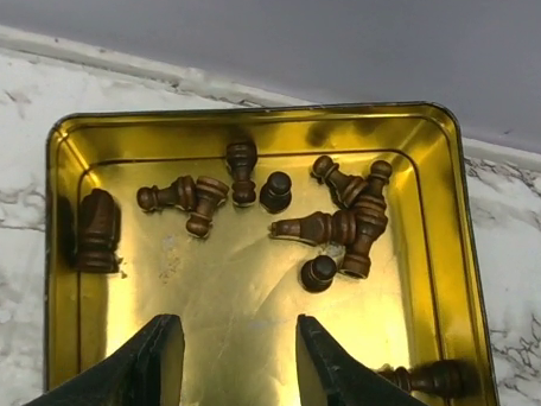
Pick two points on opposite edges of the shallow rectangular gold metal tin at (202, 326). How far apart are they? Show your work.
True span ~ 16.9 cm
Edge pixels: (46, 332), (485, 316)
Span in the image = sqrt((485 - 46)**2 + (332 - 316)**2) = 439 px
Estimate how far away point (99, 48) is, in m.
0.273
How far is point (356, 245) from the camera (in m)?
0.242
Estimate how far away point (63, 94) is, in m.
0.265
